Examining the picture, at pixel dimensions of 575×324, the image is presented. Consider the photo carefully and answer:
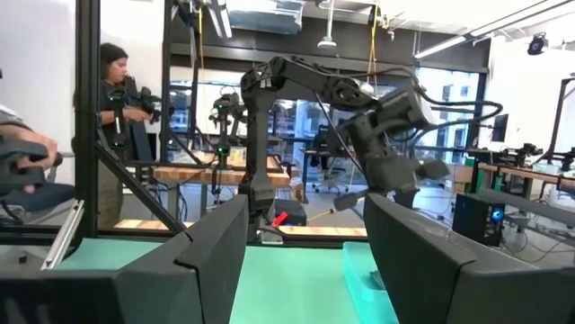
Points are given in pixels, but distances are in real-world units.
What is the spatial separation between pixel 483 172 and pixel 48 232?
423.5 cm

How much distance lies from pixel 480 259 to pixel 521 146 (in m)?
4.434

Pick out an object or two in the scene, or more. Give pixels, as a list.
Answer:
- person (112, 117)

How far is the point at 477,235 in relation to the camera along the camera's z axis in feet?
10.004

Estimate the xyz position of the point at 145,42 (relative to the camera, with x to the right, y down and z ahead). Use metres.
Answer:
(-1.383, -1.143, 2.864)

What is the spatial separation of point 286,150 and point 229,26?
1807 millimetres

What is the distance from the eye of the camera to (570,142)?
314.3 centimetres

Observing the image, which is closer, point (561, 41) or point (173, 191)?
point (173, 191)

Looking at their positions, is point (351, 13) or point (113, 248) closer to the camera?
point (113, 248)

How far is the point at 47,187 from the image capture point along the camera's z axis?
7.265 ft

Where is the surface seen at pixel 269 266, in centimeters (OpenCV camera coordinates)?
(-3.3, 22.4, 60.4)

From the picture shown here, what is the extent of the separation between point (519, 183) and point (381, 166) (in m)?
4.009

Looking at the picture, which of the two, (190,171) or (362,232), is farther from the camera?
(190,171)

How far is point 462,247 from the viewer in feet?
0.208

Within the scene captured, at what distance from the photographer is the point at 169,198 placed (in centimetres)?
165.4

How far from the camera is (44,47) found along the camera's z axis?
8.845 ft

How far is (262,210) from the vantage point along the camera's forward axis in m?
0.688

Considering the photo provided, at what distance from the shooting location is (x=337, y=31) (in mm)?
4407
